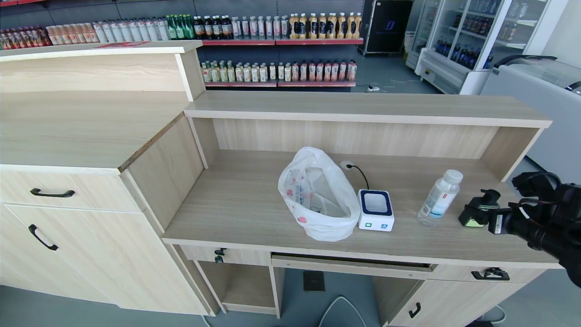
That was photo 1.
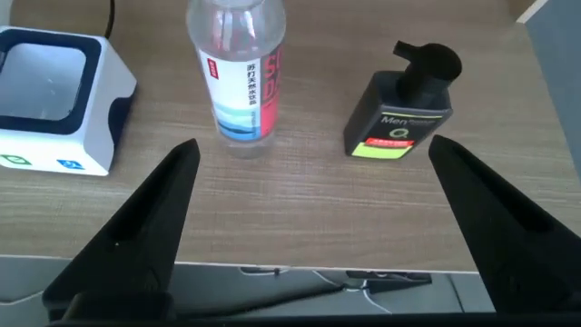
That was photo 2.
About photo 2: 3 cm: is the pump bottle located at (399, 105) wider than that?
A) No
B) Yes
B
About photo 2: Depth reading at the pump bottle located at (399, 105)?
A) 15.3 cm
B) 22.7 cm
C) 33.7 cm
B
